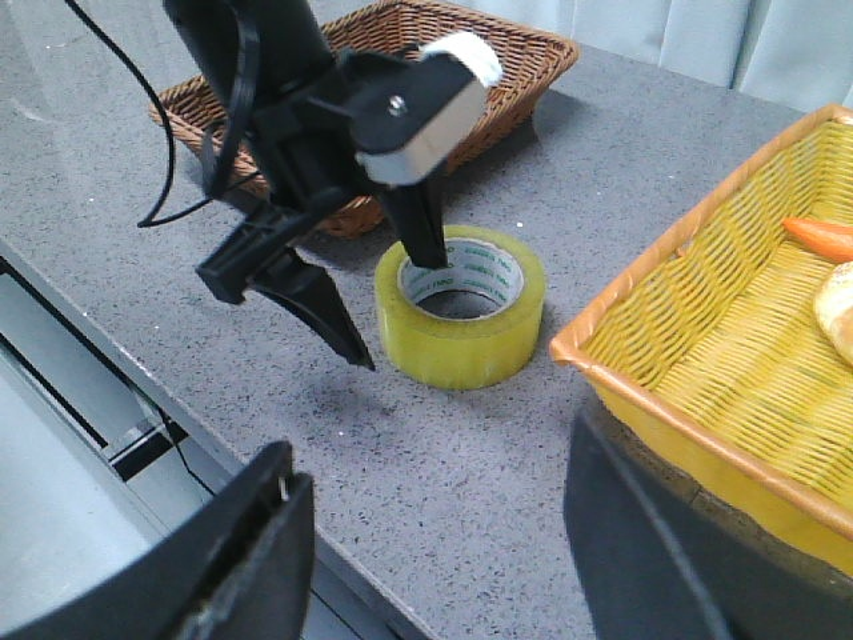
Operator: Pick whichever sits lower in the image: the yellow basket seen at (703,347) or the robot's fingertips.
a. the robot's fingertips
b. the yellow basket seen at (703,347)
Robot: a.
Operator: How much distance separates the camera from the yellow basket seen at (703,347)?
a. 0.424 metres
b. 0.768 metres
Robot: a.
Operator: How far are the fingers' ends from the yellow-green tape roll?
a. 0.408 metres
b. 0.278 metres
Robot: b.
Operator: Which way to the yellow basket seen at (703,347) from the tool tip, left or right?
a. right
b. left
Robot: a.
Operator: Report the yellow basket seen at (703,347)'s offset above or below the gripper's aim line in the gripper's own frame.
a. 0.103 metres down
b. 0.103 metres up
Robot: a.
